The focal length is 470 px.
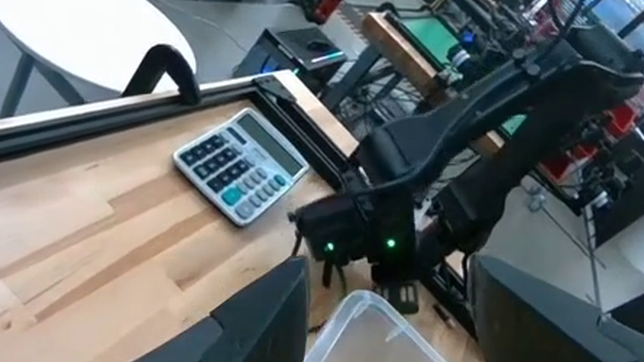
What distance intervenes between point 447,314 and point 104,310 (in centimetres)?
48.5

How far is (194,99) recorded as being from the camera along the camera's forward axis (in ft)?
2.010

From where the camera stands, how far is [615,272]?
4.181 metres

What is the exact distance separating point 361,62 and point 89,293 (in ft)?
5.198

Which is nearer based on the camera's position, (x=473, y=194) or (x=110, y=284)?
(x=110, y=284)

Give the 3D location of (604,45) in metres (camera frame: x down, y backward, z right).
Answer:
(-0.137, -0.457, 0.285)

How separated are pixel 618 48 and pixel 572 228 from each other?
177.16 inches

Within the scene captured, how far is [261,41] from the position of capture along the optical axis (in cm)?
182.0

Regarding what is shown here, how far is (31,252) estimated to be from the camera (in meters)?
0.385

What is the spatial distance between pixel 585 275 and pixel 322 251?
3937 millimetres

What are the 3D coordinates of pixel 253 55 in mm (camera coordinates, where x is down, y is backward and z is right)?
(-486, -1863, -261)

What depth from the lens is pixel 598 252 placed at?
13.967ft

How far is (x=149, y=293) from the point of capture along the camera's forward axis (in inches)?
16.70

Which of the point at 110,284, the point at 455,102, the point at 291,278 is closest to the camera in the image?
the point at 291,278

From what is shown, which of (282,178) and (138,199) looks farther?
(282,178)

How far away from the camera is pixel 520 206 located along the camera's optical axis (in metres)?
3.878

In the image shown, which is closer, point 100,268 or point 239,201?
point 100,268

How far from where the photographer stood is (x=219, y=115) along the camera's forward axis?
0.663 meters

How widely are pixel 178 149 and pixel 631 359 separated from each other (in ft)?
1.776

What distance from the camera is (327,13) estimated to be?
3.632 metres

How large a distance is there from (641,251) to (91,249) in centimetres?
509.3

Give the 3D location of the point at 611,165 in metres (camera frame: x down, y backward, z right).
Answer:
(-0.053, -1.537, 0.993)

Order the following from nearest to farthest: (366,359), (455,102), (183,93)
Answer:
1. (455,102)
2. (366,359)
3. (183,93)
